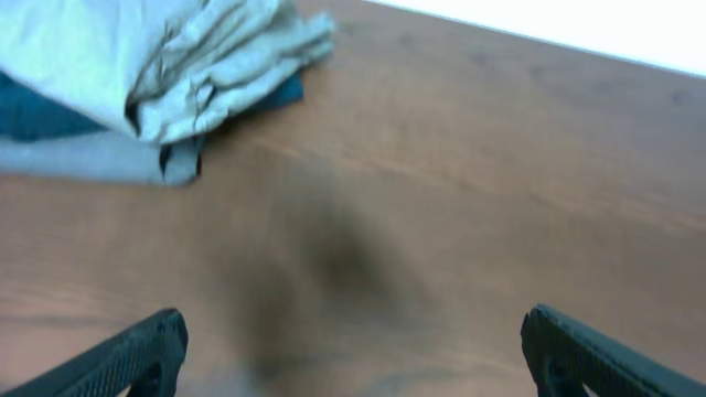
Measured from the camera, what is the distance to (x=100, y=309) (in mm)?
265

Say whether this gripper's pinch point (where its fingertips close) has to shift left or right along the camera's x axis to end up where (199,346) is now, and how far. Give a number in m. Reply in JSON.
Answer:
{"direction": "left", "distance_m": 0.115}

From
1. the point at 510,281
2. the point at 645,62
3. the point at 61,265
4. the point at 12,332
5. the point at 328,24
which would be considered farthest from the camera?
the point at 645,62

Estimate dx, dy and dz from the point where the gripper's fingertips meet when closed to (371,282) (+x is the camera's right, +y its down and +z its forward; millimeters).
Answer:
(14, 39, 217)

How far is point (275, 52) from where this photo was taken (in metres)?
0.350

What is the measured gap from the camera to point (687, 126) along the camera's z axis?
52.1 cm

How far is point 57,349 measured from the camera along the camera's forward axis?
24.7 cm

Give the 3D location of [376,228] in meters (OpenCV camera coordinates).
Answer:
(0.020, 0.028, 0.342)

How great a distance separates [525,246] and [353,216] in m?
0.176

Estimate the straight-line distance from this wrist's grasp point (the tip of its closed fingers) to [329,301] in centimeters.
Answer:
20.9

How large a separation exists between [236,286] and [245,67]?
19.0cm

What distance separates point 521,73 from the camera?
0.522 m

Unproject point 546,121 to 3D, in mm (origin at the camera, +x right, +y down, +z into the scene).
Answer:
(252, -103, 472)

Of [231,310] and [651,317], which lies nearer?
[231,310]

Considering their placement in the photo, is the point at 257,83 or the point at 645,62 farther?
the point at 645,62

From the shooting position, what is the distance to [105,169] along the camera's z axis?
0.299 m

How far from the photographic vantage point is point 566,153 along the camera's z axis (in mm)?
445

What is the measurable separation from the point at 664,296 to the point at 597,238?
79 mm

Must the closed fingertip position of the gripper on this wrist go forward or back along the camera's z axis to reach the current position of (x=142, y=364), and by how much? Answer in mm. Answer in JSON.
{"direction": "back", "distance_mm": 18}

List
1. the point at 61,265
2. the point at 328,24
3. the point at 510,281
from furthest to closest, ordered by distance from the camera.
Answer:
the point at 328,24 > the point at 510,281 > the point at 61,265

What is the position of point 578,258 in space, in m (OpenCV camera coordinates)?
(0.227, 0.060, 0.362)

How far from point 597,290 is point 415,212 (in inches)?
7.55

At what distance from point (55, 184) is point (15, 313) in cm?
11.2

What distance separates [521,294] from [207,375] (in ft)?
0.891

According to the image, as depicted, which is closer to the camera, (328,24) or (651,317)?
(651,317)

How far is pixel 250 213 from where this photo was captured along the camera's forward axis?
0.328 m

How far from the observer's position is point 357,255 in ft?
1.062
